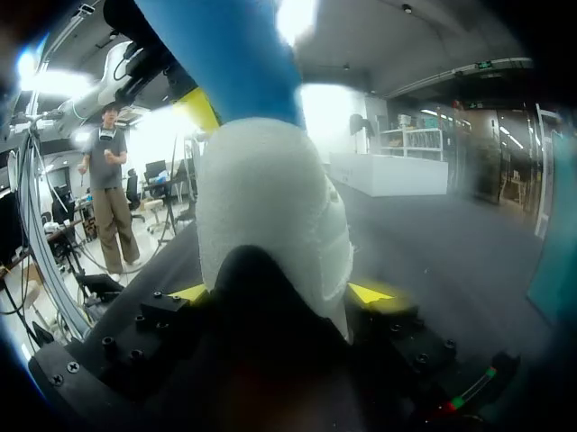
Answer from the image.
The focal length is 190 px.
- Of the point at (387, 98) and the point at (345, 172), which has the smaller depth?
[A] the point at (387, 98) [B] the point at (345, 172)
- [B] the point at (345, 172)
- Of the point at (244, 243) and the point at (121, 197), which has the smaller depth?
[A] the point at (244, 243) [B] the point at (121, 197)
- [A] the point at (244, 243)
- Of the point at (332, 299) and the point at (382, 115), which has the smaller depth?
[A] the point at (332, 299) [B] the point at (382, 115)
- [A] the point at (332, 299)
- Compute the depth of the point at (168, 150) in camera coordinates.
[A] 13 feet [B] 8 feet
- [A] 13 feet
